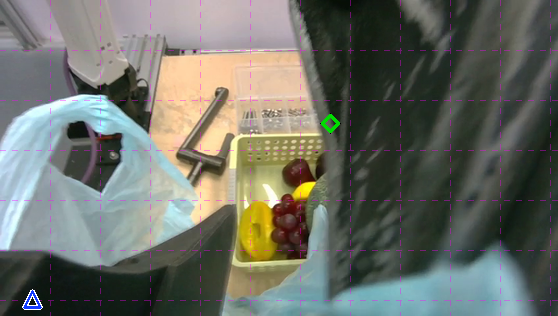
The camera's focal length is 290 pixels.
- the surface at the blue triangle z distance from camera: 3.4 cm
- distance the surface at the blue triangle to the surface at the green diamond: 4.7 cm
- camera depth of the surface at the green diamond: 4.8 cm
